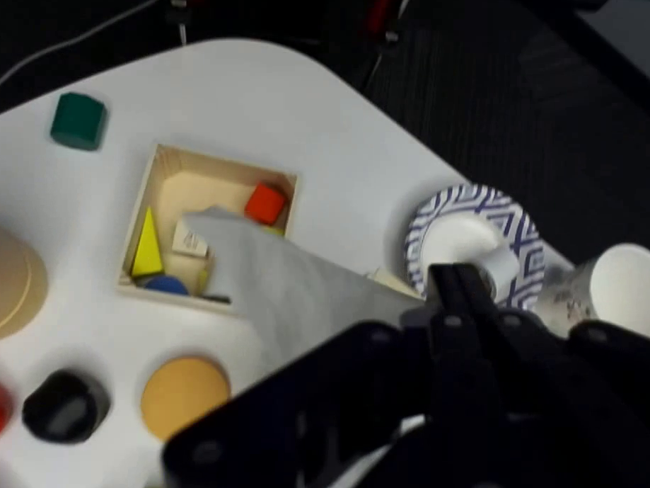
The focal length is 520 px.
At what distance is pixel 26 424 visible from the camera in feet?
1.357

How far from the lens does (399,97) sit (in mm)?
1464

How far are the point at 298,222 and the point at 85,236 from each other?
195mm

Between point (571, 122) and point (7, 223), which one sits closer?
point (7, 223)

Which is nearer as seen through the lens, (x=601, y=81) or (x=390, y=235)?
(x=390, y=235)

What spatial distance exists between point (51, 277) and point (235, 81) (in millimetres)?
258

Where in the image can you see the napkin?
(295, 287)

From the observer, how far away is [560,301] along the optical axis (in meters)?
0.494

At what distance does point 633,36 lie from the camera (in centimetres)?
147.0

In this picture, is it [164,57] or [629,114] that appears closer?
[164,57]

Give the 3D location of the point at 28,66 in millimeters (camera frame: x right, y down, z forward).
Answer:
(-709, -425, 1290)

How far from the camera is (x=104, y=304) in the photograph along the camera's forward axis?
1.568ft

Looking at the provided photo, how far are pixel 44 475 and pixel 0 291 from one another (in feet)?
0.543

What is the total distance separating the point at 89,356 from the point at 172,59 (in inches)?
11.79

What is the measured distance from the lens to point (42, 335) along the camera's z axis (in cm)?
46.5

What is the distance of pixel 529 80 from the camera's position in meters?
1.560

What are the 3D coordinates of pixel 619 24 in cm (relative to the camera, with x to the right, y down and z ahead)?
(86.4, -64.3, 147.1)

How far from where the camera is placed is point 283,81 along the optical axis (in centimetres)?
55.6
